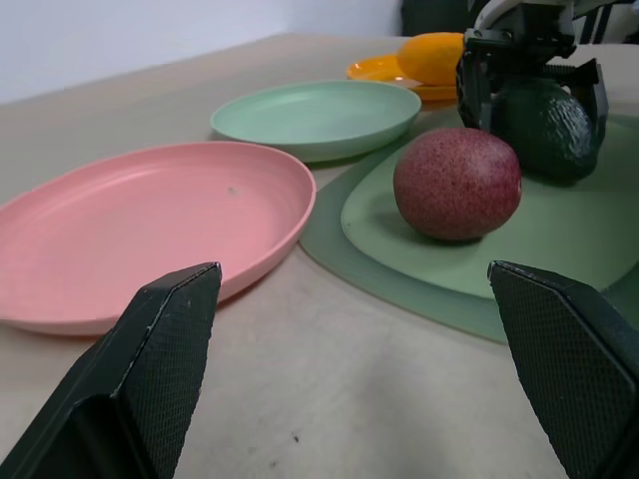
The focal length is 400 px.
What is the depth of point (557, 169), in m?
0.244
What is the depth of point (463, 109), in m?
0.262
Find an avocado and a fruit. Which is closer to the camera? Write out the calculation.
Avocado: at (537, 117), depth ≈ 24.3 cm
Fruit: at (457, 175), depth ≈ 17.9 cm
Depths: 17.9 < 24.3
Closer to the camera: fruit
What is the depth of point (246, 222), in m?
0.239
